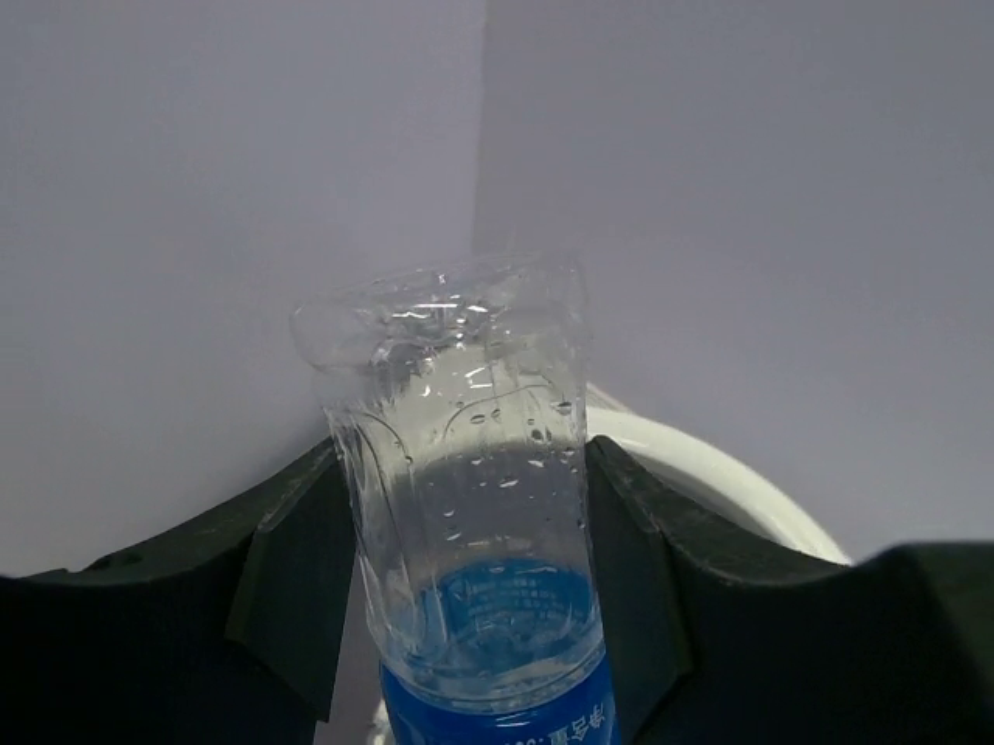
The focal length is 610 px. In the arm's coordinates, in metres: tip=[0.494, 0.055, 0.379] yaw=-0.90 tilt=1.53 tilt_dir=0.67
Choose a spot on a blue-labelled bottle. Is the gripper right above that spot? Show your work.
Blue-labelled bottle: at (491, 601)
Spot straight below the gripper: (473, 476)
Offset right in the image ≈ 0.006 m
Offset up in the image ≈ -0.030 m
Image right, in the arm's axes = (cos(yaw), sin(yaw)) = (cos(-0.90), sin(-0.90)) = (0.622, -0.783)
Image up, in the arm's axes = (-sin(yaw), cos(yaw)) = (0.783, 0.622)
Move = offset right · image right + offset up · image up = 0.006 · (0.622, -0.783) + (-0.030) · (0.783, 0.622) = (-0.020, -0.023) m
New position = tip + move = (0.494, 0.055) + (-0.020, -0.023) = (0.474, 0.032) m
Distance to move = √((-0.020)² + (-0.023)²) = 0.030 m
Lined up (within 0.02 m)? 0.030 ≥ 0.02, so no
